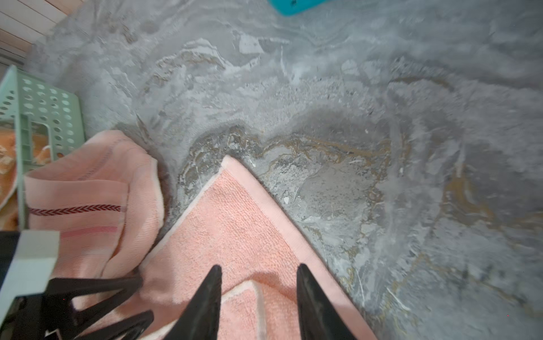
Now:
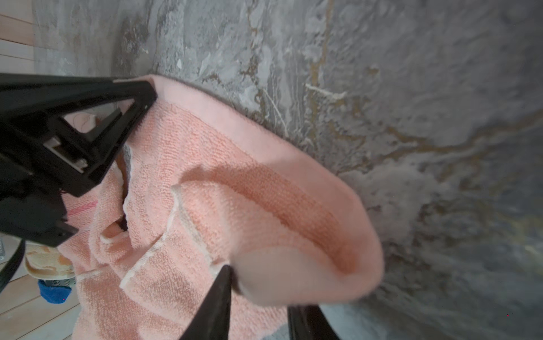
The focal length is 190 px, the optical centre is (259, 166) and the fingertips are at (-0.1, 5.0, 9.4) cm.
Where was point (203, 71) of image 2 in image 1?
[308, 222]
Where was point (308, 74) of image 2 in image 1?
[390, 284]
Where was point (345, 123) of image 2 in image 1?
[405, 324]
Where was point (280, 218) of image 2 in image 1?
out of view
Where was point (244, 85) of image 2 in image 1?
[341, 256]
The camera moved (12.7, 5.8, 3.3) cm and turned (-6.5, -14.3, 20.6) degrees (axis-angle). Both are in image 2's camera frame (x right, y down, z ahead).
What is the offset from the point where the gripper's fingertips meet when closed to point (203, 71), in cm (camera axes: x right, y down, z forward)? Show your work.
Same point in image 1: (308, 222)
Lens distortion: small
Without the rotation = (308, 222) rotated by (6.5, 14.3, -20.6) degrees = (376, 173)
Disparity in x = 376 - 203 = 173 px
Pixels from centre = 376 - 259 = 117 px
Depth = (focal length * move right - pixels from centre * move ahead) / disparity = (190 * 12.7 - 117 * 3.3) / 173 = (2413 - 386.1) / 173 = 2026.9 / 173 = 11.7 cm
Right of the camera: about -3.4 cm
Down from the camera: about -5.5 cm
From the fingertips = (right, down, depth) - fingertips = (-3.4, -5.5, 11.7) - (-0.1, 5.0, 9.4) = (-3.3, -10.5, 2.3) cm
Between the fingers? no
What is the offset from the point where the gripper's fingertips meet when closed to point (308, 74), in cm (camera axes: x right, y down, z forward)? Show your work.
Same point in image 1: (390, 284)
Lens distortion: small
Without the rotation = (390, 284) rotated by (6.5, 14.3, -20.6) degrees = (506, 211)
Disparity in x = 506 - 308 = 198 px
Pixels from centre = 506 - 259 = 247 px
Depth = (focal length * move right - pixels from centre * move ahead) / disparity = (190 * 12.7 - 247 * 3.3) / 198 = (2413 - 815.1) / 198 = 1597.9 / 198 = 8.1 cm
Right of the camera: about 2.1 cm
Down from the camera: about -3.7 cm
From the fingertips = (right, down, depth) - fingertips = (2.1, -3.7, 8.1) - (-0.1, 5.0, 9.4) = (2.2, -8.7, -1.3) cm
Between the fingers? no
